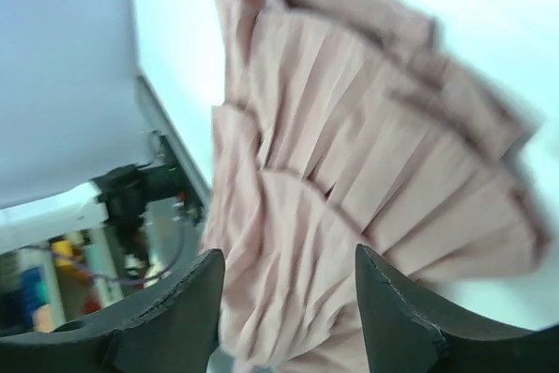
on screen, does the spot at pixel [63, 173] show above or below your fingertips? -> above
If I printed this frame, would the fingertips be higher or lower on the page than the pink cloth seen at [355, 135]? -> lower
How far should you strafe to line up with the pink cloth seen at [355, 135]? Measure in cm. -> right 4.4 cm
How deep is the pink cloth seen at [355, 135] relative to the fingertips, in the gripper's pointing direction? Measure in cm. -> 12.9 cm
